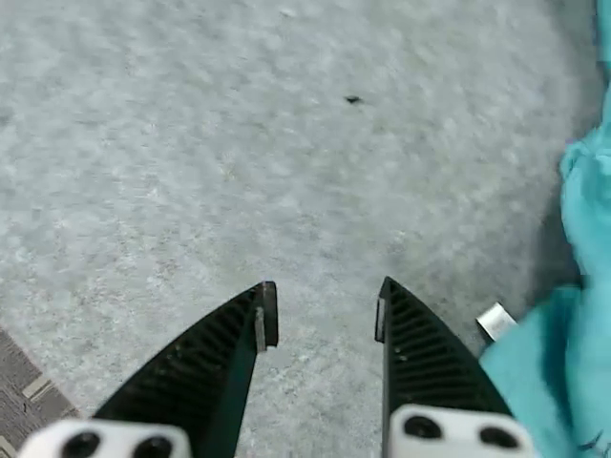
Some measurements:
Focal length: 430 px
The spot at pixel <137, 296> sits 0.215 m from the camera.
Along the camera's viewing axis, the spot at pixel <282, 186> is 0.202 m out.
The camera is separated from the spot at pixel <516, 159> by 0.193 m.
Between the spot at pixel <166, 435> and the spot at pixel <516, 226>, the one that lies farther from the camera is the spot at pixel <516, 226>.
Measured point to point, the spot at pixel <485, 336> and the spot at pixel <166, 435> are 0.175 m apart.
From the viewpoint of this photo, the spot at pixel <376, 240> is 0.203 m away.
